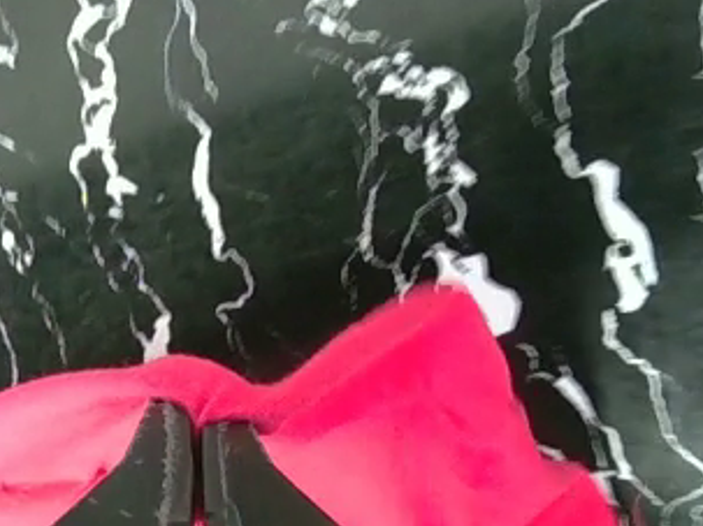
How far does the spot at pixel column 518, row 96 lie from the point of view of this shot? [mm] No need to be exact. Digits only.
337
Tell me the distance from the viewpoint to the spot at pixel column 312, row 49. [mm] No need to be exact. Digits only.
352
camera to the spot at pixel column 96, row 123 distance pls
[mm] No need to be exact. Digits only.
370
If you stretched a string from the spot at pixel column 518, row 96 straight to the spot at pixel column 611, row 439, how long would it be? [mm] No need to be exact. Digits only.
124
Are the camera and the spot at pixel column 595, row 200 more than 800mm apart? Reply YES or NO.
NO
